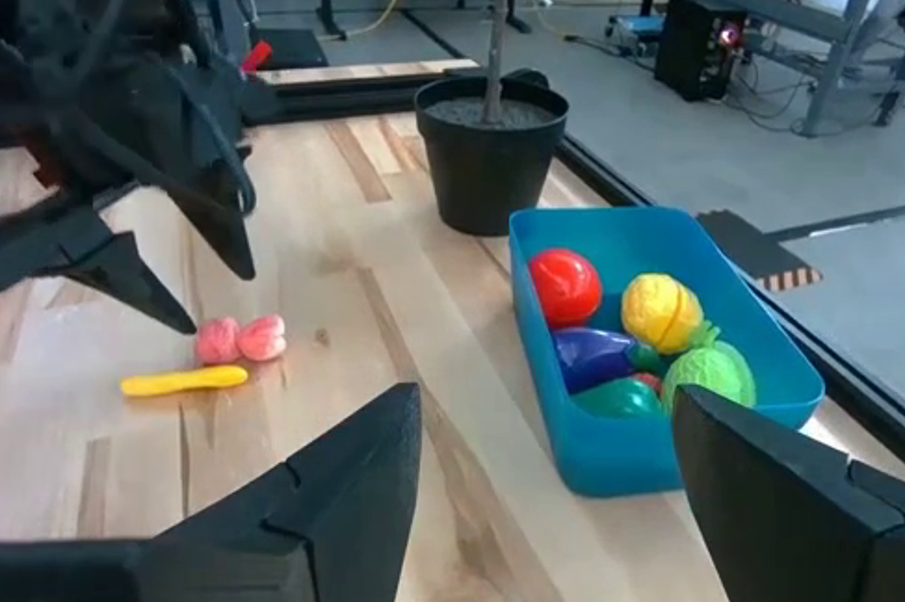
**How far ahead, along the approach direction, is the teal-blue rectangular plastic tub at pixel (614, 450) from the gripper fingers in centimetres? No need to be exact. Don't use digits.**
Fourteen centimetres.

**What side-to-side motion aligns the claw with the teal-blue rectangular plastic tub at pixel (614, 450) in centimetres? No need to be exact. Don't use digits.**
Right: four centimetres.

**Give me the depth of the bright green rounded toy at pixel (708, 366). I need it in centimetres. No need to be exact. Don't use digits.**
Thirty-two centimetres.

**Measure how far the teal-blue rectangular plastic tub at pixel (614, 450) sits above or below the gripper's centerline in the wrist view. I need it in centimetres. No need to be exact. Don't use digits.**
Down: ten centimetres.

